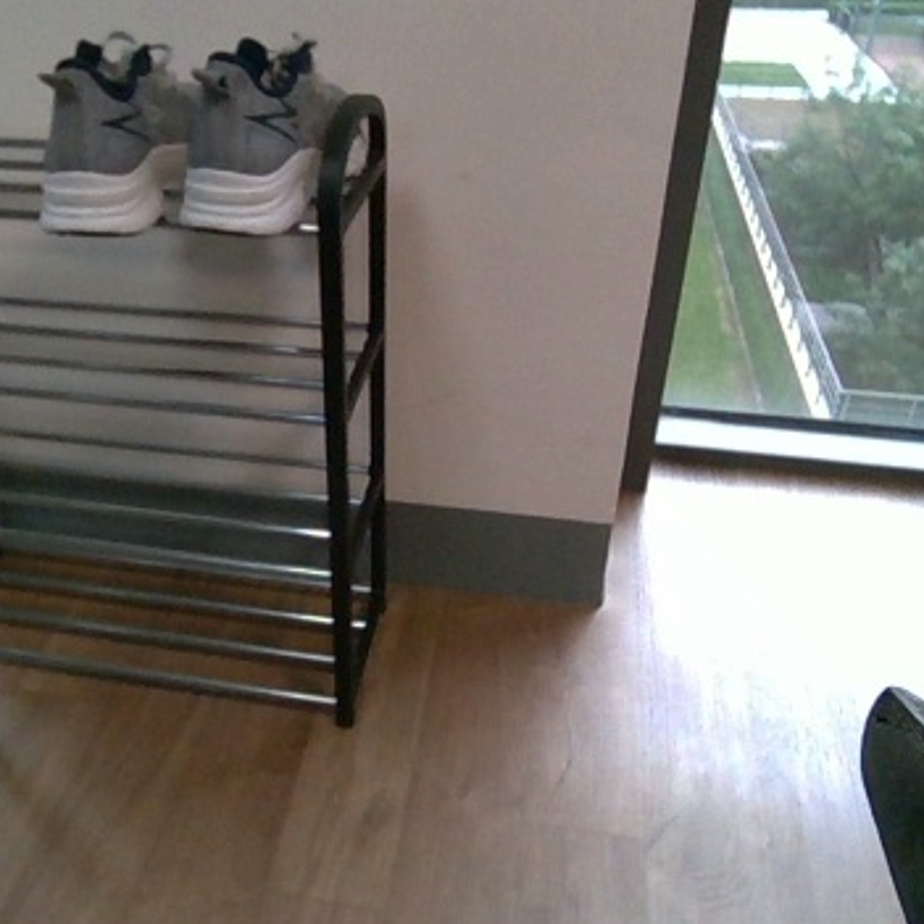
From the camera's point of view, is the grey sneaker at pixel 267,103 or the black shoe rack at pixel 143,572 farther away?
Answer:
The black shoe rack.
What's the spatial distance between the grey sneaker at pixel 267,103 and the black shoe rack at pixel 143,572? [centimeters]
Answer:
62.2 centimeters.
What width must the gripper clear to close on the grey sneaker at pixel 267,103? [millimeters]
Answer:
91 millimeters.
